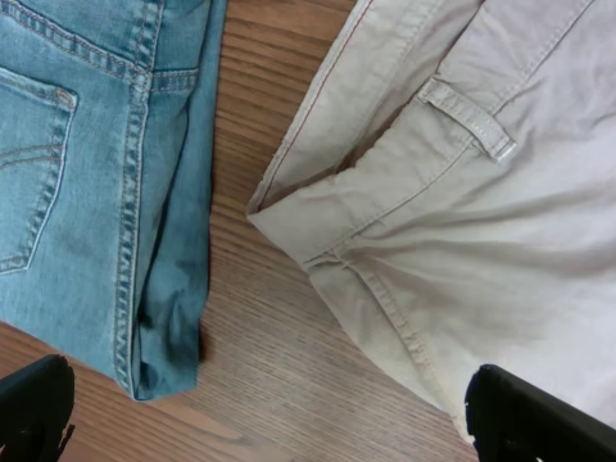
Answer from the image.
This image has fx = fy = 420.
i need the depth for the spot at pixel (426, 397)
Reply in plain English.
Seen from the camera, the spot at pixel (426, 397) lies at a depth of 10.3 inches.
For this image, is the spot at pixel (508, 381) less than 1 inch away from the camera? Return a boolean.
False
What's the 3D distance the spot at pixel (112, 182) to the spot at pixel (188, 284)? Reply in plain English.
Going straight from the spot at pixel (112, 182) to the spot at pixel (188, 284) covers 3.2 inches.
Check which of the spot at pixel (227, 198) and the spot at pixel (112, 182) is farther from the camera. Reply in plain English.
Of the spot at pixel (227, 198) and the spot at pixel (112, 182), the one farther from the camera is the spot at pixel (227, 198).
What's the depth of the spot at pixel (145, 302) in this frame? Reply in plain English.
From where the picture was taken, the spot at pixel (145, 302) is about 10.6 inches away.
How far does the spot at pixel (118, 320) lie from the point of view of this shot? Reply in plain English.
In camera coordinates, the spot at pixel (118, 320) has a depth of 9.9 inches.
